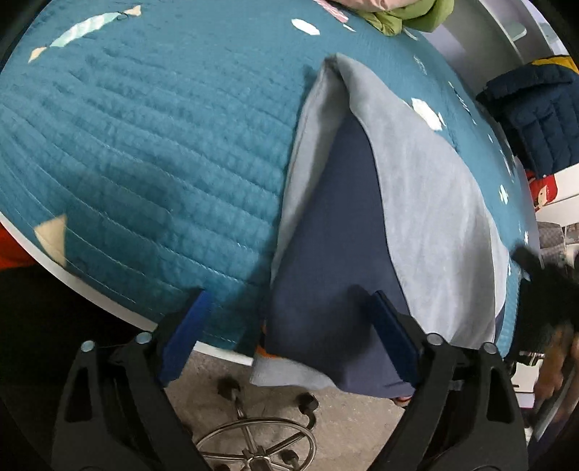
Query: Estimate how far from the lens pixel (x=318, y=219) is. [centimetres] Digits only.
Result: 12.1
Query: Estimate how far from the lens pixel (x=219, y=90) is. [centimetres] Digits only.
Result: 13.4
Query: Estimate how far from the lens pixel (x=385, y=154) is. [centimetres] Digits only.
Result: 13.4
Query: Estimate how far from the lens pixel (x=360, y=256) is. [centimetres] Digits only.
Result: 12.3
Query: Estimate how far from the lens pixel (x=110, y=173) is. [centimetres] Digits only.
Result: 9.4
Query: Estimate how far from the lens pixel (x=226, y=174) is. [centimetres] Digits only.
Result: 12.3
